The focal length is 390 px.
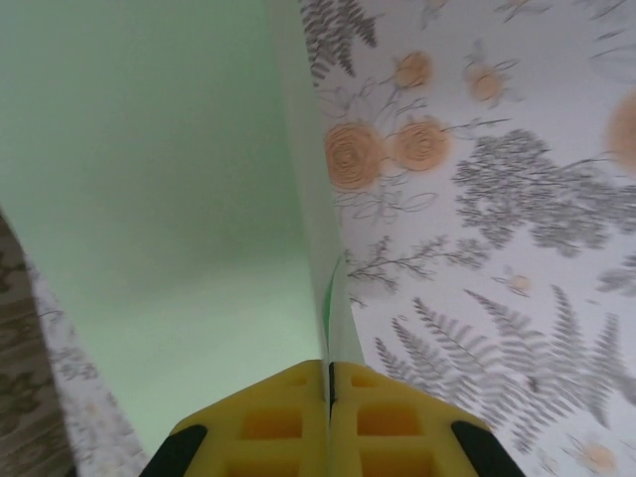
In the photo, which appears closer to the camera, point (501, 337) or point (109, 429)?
point (501, 337)

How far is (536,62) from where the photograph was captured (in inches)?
7.21

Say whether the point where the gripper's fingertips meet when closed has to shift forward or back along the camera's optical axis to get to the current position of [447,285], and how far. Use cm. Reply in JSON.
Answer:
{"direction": "forward", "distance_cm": 12.6}

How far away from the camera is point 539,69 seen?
0.601 ft

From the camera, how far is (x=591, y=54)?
174 mm

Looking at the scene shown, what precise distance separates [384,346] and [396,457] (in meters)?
0.19

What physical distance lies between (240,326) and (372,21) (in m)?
0.18

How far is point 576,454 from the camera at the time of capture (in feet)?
0.68

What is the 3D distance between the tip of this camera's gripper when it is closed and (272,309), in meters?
0.10

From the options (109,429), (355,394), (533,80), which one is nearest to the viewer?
(355,394)

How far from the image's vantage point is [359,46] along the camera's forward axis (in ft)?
0.71

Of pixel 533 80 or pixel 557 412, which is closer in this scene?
pixel 533 80

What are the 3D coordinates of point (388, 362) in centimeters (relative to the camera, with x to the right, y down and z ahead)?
(4.2, 7.8, 24.4)

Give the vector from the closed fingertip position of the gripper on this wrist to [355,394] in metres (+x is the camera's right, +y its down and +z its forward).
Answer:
(0.005, -0.005, -0.020)

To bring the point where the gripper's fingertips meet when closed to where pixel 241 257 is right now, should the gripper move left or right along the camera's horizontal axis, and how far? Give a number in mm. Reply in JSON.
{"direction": "left", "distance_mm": 42}

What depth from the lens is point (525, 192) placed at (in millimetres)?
195

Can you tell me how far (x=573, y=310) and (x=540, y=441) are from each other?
7.9cm

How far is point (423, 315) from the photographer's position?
0.23 metres

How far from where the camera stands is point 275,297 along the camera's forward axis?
19.4cm

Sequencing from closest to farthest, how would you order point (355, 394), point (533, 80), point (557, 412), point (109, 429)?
point (355, 394), point (533, 80), point (557, 412), point (109, 429)

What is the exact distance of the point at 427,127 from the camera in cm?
20.9

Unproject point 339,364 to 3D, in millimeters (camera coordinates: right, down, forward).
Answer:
(4, 28, 88)

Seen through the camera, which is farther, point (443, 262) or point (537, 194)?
point (443, 262)

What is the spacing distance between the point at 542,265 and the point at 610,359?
0.06m

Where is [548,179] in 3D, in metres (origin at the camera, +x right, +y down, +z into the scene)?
(0.112, -0.030, 0.190)

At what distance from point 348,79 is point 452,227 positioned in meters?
0.10

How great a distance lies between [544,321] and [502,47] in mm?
141
